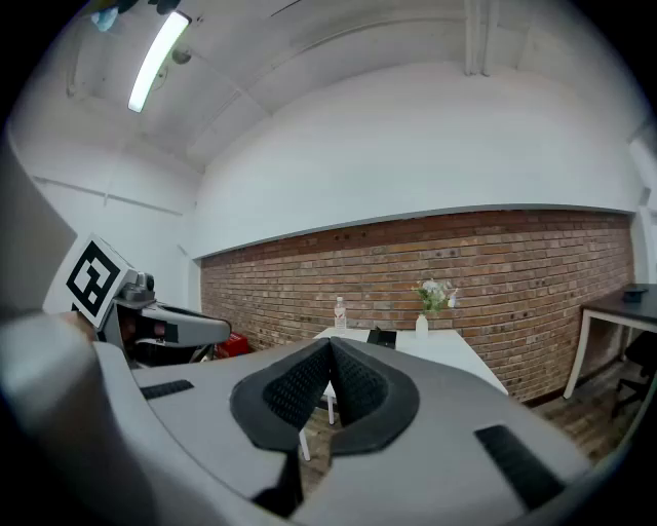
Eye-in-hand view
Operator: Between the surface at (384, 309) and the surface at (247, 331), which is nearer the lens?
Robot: the surface at (384, 309)
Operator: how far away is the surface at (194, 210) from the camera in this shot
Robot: about 208.2 centimeters
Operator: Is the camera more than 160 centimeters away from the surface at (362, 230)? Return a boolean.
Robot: false
